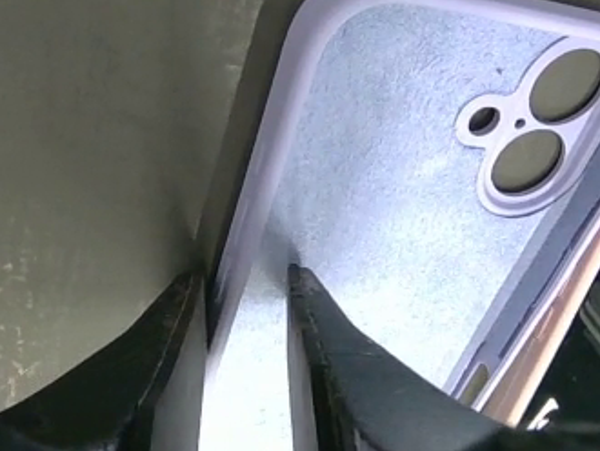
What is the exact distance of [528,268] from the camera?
0.168m

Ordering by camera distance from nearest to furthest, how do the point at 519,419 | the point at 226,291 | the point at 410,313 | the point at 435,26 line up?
the point at 435,26
the point at 226,291
the point at 410,313
the point at 519,419

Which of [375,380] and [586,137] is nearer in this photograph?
[375,380]

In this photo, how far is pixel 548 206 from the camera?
0.514ft

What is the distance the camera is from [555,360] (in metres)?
0.180

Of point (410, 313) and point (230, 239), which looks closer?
point (230, 239)

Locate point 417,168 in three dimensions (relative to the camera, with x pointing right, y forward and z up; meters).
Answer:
(0.023, 0.142, 0.011)

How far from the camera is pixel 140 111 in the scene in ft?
0.396

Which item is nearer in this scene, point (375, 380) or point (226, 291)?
point (375, 380)

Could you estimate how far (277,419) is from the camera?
0.181 metres

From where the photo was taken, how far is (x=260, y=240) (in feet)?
0.472

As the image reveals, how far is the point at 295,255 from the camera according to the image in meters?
0.149

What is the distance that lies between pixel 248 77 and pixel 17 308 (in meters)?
0.066

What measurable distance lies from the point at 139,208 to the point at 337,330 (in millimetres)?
47

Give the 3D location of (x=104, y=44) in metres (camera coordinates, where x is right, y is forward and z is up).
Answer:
(-0.032, 0.112, 0.029)

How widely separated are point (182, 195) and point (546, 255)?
8.4 centimetres

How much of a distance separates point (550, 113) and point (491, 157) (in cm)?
1.4

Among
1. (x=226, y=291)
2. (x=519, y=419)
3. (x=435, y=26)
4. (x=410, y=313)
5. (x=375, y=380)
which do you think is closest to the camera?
(x=375, y=380)

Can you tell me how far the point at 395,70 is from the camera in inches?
5.00

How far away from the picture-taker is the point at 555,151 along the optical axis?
0.150 metres

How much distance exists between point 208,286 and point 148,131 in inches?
1.56

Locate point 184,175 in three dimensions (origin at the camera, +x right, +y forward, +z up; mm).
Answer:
(-22, 131, 9)

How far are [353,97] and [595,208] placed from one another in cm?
6.1
